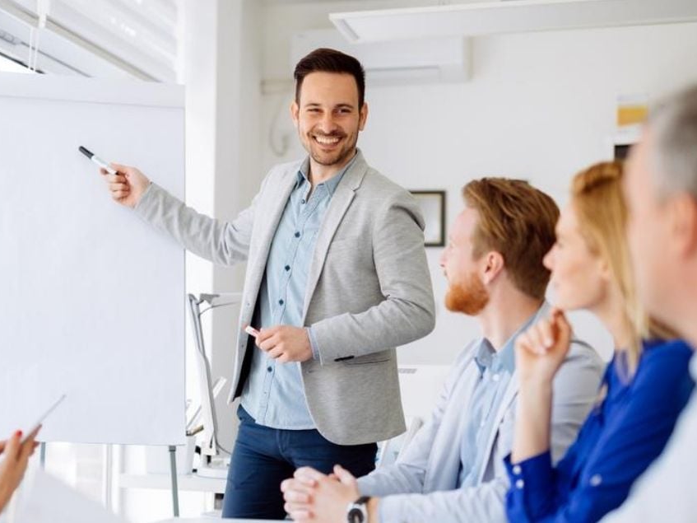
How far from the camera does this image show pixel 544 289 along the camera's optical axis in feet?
6.23

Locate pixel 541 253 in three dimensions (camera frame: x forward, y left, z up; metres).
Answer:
(1.89, -0.34, 0.01)

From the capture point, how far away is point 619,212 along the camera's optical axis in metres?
1.44

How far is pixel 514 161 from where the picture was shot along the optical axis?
17.1 feet

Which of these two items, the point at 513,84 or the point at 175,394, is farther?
the point at 513,84

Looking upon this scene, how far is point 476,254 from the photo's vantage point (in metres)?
1.90

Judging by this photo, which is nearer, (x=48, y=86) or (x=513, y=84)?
(x=48, y=86)

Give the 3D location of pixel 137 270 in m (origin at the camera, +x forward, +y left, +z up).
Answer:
(2.59, 0.52, -0.02)

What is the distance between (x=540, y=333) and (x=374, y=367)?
0.92 metres

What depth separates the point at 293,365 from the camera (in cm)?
242

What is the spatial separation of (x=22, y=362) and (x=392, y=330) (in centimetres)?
89

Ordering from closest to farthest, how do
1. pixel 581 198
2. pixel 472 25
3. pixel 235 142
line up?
pixel 581 198, pixel 472 25, pixel 235 142

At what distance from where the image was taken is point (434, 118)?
532 centimetres

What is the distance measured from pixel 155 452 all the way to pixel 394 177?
192 centimetres

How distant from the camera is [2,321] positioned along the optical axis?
2.51 meters

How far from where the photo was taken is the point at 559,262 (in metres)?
1.57

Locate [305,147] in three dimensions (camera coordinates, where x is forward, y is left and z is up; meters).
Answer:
(2.56, 0.10, 0.28)

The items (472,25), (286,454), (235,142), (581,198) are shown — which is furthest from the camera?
(235,142)

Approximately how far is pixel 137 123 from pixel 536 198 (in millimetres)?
1154

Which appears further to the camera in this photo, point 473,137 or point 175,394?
point 473,137

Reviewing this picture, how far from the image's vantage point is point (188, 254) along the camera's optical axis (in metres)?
4.56

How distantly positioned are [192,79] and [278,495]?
2.72m

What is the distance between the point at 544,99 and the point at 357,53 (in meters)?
0.94
